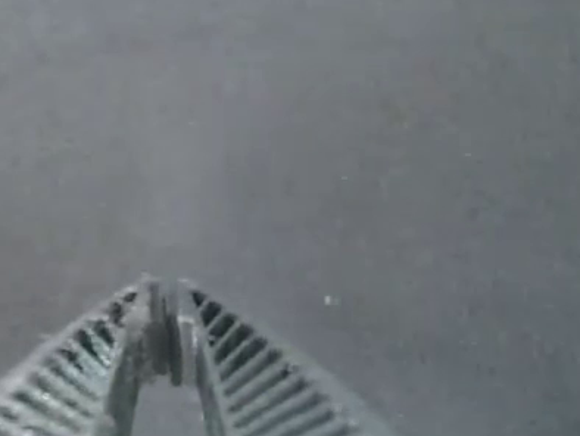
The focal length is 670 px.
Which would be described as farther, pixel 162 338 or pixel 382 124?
pixel 382 124

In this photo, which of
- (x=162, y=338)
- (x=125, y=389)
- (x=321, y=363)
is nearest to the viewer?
(x=125, y=389)

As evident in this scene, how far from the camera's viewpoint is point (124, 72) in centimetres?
15.7

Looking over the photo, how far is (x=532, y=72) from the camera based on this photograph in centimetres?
15.7

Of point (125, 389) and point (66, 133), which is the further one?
point (66, 133)

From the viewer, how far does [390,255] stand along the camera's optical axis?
0.15m

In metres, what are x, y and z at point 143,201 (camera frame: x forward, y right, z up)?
(0.155, -0.035, 0.004)

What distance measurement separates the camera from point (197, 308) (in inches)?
4.70

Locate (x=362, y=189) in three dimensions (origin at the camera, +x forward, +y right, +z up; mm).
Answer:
(156, 17, 7)

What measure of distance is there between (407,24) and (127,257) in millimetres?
84

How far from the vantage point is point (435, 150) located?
0.16 metres

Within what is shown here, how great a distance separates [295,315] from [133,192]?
1.88 inches

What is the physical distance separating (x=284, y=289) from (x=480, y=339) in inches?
1.75

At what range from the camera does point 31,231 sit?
6.10 inches

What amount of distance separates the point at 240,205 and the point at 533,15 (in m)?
0.08

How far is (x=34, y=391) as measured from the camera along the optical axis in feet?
0.30

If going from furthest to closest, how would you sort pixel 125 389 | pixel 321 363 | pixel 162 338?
pixel 321 363, pixel 162 338, pixel 125 389

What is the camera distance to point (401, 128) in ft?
0.51

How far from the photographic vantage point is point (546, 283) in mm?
156

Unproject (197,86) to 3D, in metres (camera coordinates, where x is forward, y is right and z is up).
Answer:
(0.157, -0.022, 0.031)

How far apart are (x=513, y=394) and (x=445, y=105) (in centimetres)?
6.6

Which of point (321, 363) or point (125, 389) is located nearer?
point (125, 389)

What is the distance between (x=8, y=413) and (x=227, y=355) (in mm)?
36
